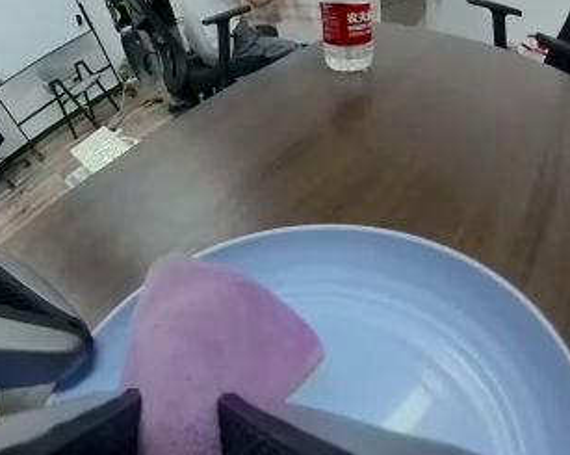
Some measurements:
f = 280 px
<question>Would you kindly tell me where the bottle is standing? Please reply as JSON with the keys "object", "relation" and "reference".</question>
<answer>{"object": "bottle", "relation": "on", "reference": "table"}</answer>
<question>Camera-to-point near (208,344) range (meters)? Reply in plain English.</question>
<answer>In camera coordinates, the point near (208,344) has a depth of 0.102 m.</answer>
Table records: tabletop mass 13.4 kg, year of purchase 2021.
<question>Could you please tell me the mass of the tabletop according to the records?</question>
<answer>The tabletop has a recorded mass of 13.4 kg.</answer>
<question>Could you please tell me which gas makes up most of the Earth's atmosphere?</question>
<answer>Nitrogen makes up most of the Earth's atmosphere.</answer>
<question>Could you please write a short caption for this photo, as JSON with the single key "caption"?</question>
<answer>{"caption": "A gripper holds a soft pink item over a round dish in an office-like room."}</answer>
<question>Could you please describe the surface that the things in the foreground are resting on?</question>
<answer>They are resting on a dark brown table with a wood-like finish.</answer>
